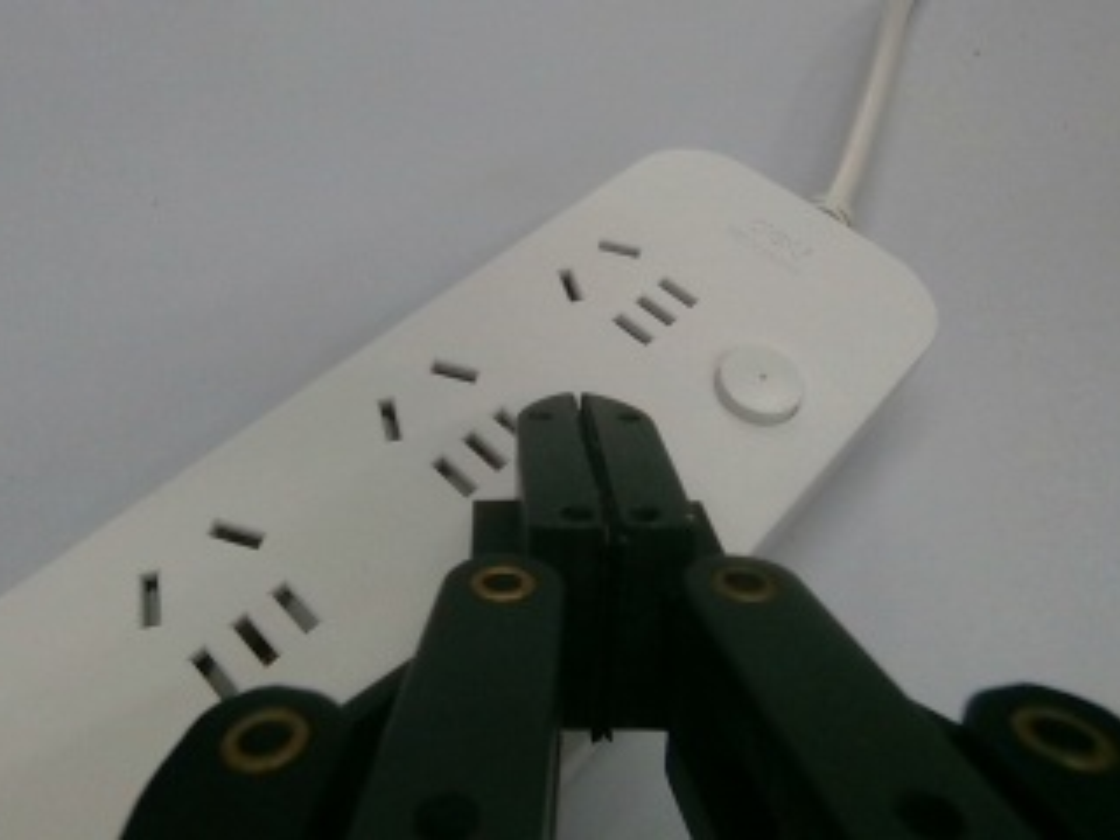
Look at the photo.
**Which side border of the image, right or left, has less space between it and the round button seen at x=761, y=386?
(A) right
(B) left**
(A) right

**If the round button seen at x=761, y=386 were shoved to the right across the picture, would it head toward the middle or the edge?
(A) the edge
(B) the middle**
(A) the edge

